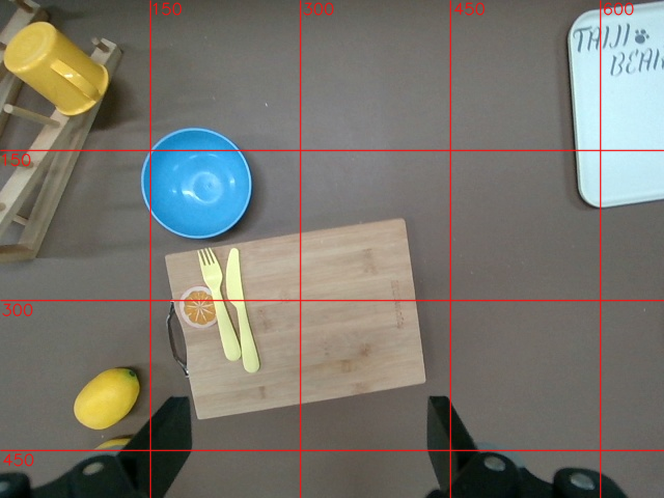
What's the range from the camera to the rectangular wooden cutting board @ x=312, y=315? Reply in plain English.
The rectangular wooden cutting board @ x=312, y=315 lies at roughly 22.0 inches from the camera.
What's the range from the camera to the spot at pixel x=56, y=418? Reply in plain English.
The spot at pixel x=56, y=418 is at a depth of 22.5 inches.
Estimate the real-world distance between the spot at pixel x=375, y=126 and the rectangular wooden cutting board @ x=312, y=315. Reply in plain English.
The distance from the spot at pixel x=375, y=126 to the rectangular wooden cutting board @ x=312, y=315 is 10.9 inches.
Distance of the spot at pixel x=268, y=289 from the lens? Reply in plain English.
The distance between the lens and the spot at pixel x=268, y=289 is 21.8 inches.
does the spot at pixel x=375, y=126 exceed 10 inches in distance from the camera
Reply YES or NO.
YES
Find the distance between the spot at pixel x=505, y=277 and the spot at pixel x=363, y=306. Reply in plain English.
From the spot at pixel x=505, y=277 to the spot at pixel x=363, y=306 it is 8.3 inches.
